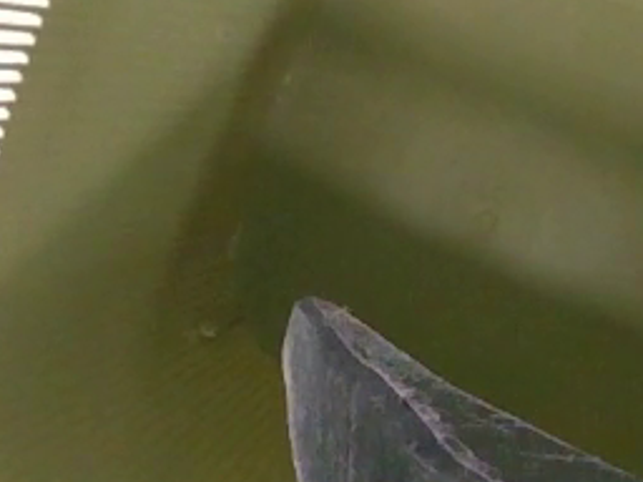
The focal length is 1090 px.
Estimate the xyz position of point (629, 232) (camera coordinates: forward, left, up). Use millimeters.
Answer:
(433, -109, 4)

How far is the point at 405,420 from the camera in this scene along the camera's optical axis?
10.3 centimetres

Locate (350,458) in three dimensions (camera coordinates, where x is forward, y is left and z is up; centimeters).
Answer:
(11.9, -0.2, -2.3)

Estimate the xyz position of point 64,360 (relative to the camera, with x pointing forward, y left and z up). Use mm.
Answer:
(345, 83, -39)

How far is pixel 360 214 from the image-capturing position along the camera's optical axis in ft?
1.45

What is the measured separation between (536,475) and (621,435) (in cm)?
36.4

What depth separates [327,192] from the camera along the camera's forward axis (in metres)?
0.44

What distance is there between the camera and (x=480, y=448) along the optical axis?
0.10 meters

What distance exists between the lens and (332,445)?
12.7 centimetres

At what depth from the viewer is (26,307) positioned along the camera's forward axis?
32.4 centimetres

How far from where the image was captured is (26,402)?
32.7cm

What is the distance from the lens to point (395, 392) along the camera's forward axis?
110mm

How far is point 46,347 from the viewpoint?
0.34m

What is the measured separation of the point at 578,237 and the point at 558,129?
1.62 inches
